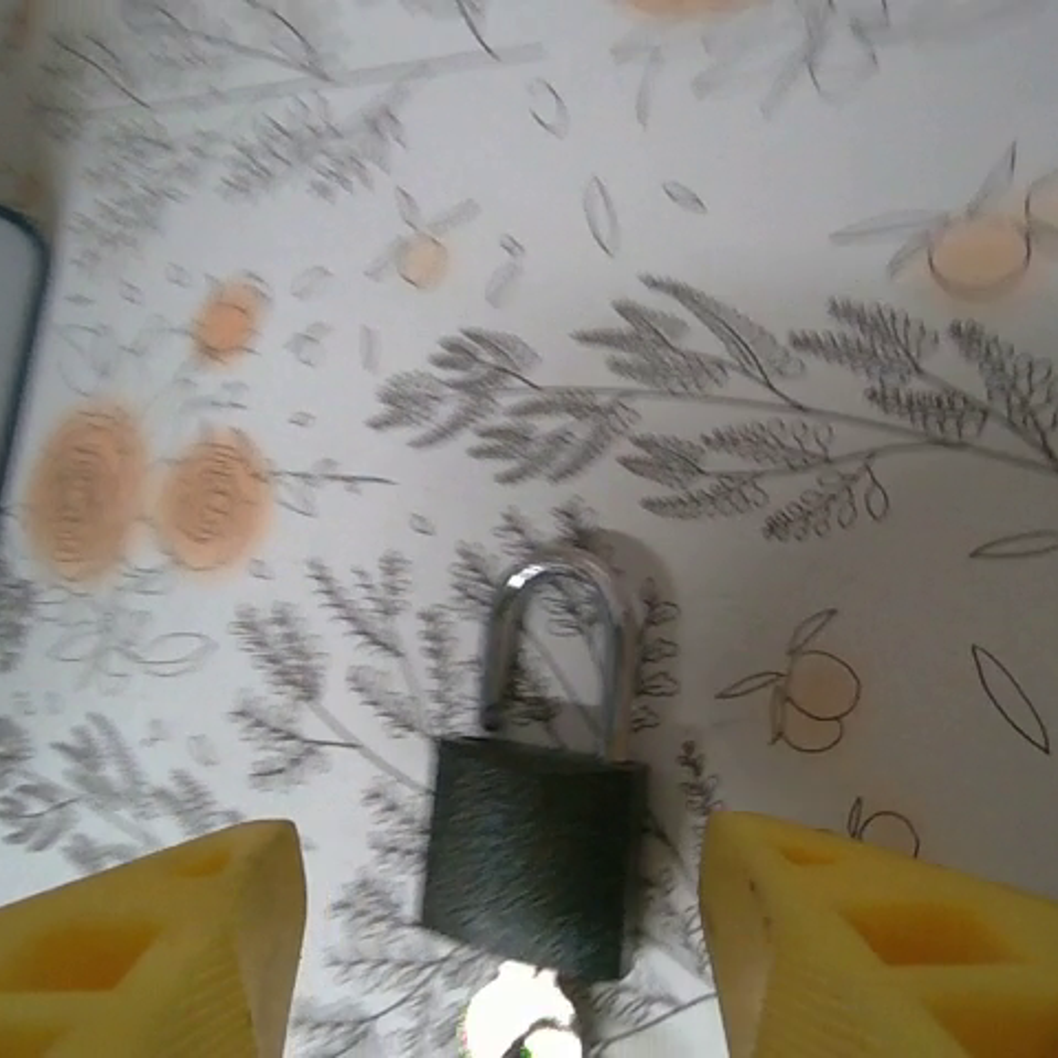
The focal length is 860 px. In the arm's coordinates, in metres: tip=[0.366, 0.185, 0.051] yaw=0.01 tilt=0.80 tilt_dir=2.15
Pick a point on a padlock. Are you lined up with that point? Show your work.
Padlock: at (536, 827)
Spot straight below the gripper: (594, 827)
Gap right in the picture ≈ -0.008 m
Gap up in the picture ≈ -0.001 m
Picture right, in the arm's axes = (cos(yaw), sin(yaw)) = (cos(0.01), sin(0.01)) = (1.000, 0.010)
Picture up, in the arm's axes = (-sin(yaw), cos(yaw)) = (-0.010, 1.000)
Move = gap right × picture right + gap up × picture up = -0.008 × (1.000, 0.010) + (-0.001) × (-0.010, 1.000) = (-0.008, -0.001) m
Goal = tip + move = (0.366, 0.185) + (-0.008, -0.001) = (0.358, 0.184) m
Length of the move = √((-0.008)² + (-0.001)²) = 0.008 m
Lined up (within 0.02 m)? 0.008 < 0.02, so yes
